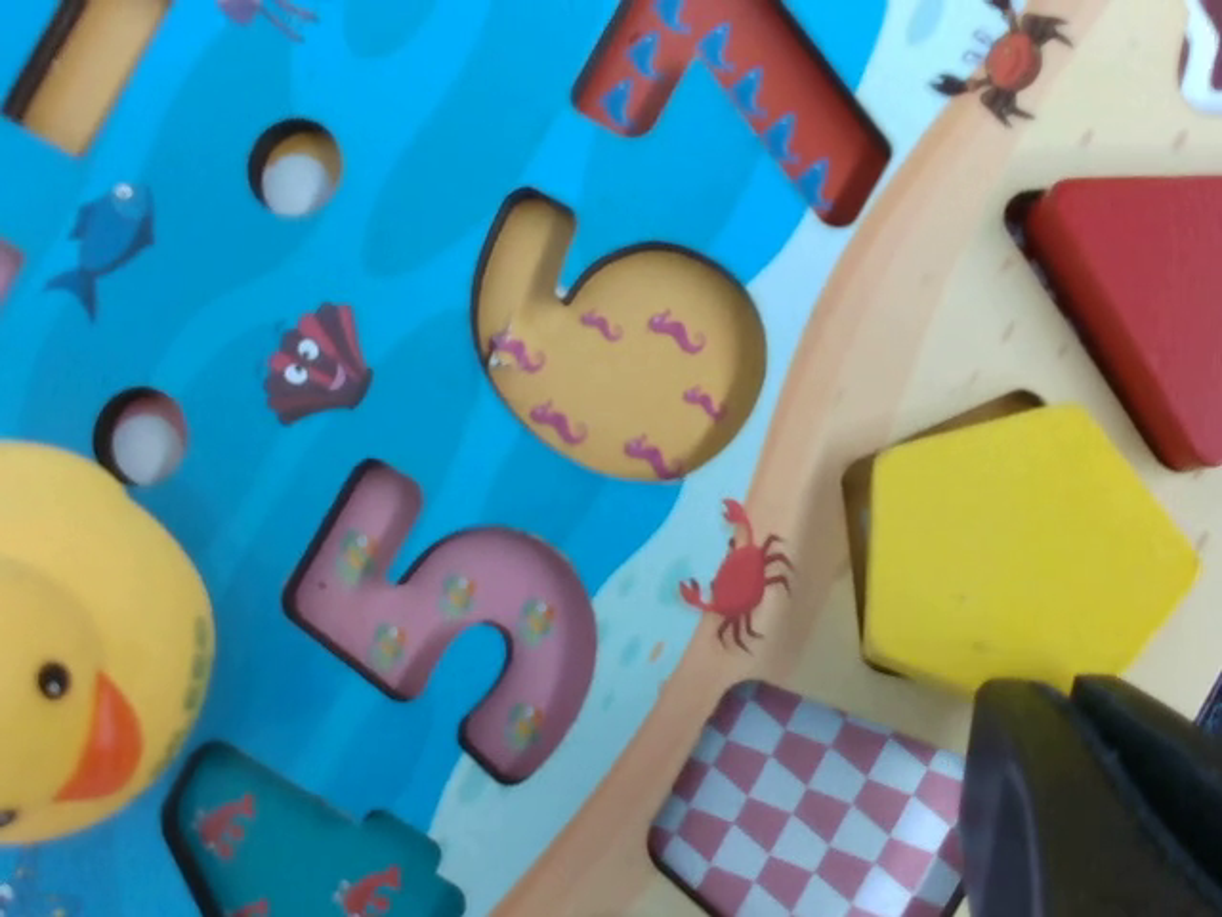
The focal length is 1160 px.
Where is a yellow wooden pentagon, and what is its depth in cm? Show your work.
Position in the image: (1028, 558)
Edge pixels: (1027, 412), (1032, 677)
Size in the image = √((1032 − 1027)² + (677 − 412)²) = 265 px
Real size ≈ 2.6 cm
Depth = focal length × real size ÷ size in the image = 1160 × 2.6 ÷ 265 = 11.4 cm
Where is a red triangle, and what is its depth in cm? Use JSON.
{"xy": [1127, 249], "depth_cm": 11.5}
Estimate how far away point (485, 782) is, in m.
0.12
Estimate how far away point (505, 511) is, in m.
0.12
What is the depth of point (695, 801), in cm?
12.4
